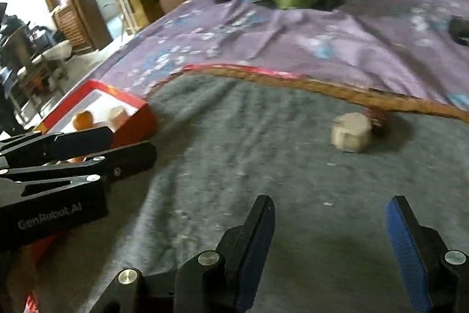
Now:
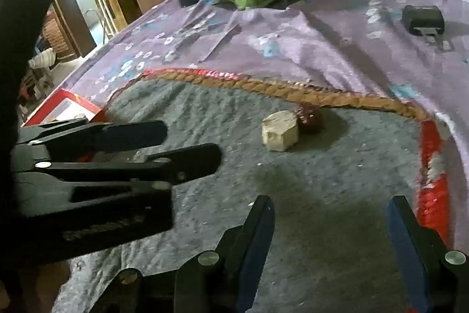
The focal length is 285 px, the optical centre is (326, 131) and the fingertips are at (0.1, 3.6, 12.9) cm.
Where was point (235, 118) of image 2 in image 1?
[299, 118]
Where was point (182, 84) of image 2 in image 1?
[234, 80]
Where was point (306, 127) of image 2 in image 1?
[378, 129]
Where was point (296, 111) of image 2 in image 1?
[365, 113]
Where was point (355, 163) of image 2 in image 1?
[426, 165]
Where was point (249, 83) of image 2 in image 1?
[309, 84]
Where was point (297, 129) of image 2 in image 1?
[370, 132]
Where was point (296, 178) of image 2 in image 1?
[372, 179]
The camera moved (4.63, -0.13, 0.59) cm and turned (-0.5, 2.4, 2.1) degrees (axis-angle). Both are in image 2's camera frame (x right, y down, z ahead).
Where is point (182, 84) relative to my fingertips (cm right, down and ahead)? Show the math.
Match in image 1: (234, 80)
Lens distortion: too large to triangulate
Estimated depth ≈ 29.0 cm
Right of the camera ≈ -16.3 cm
Down from the camera ≈ -5.3 cm
From the fingertips = (right, down, depth) - fingertips = (-16.3, -5.3, 29.0) - (0.1, 3.6, 12.9) = (-16.4, -8.9, 16.1) cm
Between the fingers? no
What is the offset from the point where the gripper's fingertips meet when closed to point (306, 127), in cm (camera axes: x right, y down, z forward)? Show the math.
Match in image 1: (378, 129)
Lens distortion: small
Without the rotation = (378, 129) rotated by (0.5, -2.4, -2.1) degrees = (366, 125)
Shift in x = 366 - 306 = 60 px
Pixels from centre = 366 - 326 = 40 px
Depth = (focal length * move right - pixels from centre * move ahead) / shift = (285 * 4.63 - 40 * 0.59) / 60 = (1319.55 - 23.6) / 60 = 1295.95 / 60 = 21.6 cm
Right of the camera = (x - centre x) * depth / focal length = (306 - 326) * 21.6 / 285 = -1.5 cm
Down from the camera = (y - centre y) * depth / focal length = (127 - 131) * 21.6 / 285 = -0.3 cm
From the fingertips = (right, down, depth) - fingertips = (-1.5, -0.3, 21.6) - (0.1, 3.6, 12.9) = (-1.6, -3.9, 8.7) cm
Between the fingers? no
